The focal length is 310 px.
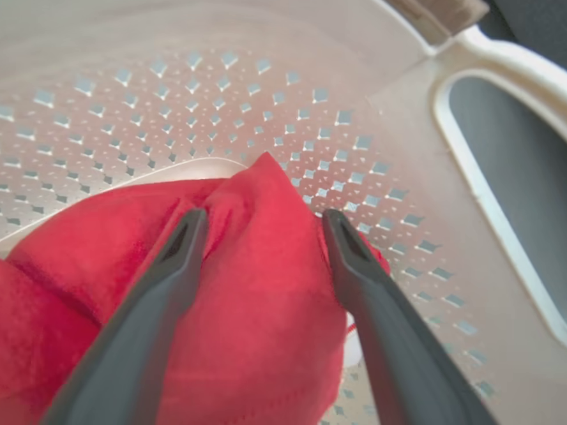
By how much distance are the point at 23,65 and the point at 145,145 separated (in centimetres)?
6.8

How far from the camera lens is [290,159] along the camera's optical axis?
13.8cm

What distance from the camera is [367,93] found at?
0.09 meters

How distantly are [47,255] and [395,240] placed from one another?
15.7 cm

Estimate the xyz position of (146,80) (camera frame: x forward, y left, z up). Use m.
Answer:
(0.108, 0.049, 0.048)

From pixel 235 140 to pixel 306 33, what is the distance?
74mm

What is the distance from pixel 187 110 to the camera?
13.0 cm

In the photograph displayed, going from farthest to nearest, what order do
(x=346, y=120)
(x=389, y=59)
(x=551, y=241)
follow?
(x=551, y=241), (x=346, y=120), (x=389, y=59)

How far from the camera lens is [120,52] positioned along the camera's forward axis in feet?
0.30

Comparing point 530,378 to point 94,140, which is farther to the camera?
point 94,140

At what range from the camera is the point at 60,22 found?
0.07 meters

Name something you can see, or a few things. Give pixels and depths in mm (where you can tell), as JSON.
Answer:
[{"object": "red clothing", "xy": [251, 307]}, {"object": "basket", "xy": [123, 104], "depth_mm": 115}]

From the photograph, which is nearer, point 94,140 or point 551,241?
point 94,140

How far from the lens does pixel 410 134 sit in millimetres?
88

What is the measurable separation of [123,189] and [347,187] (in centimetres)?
11.8

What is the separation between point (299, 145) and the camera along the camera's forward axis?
12.8 cm

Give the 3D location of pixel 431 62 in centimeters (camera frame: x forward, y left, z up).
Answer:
(7.3, -3.6, 3.6)

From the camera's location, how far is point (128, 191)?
0.16 metres
